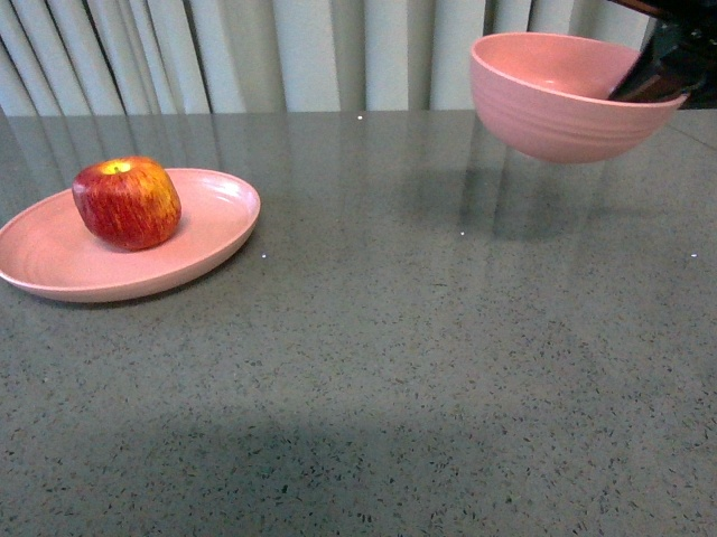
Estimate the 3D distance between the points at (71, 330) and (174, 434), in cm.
12.2
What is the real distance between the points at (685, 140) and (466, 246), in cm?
44.6
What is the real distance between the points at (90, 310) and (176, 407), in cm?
11.9
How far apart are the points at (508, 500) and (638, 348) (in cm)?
14.0
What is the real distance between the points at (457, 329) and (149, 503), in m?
0.191
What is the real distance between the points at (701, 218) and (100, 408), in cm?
50.5
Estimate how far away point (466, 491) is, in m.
0.193
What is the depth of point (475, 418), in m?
0.225
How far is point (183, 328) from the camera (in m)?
0.284
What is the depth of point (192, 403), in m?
0.234
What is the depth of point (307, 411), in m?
0.229
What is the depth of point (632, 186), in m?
0.469
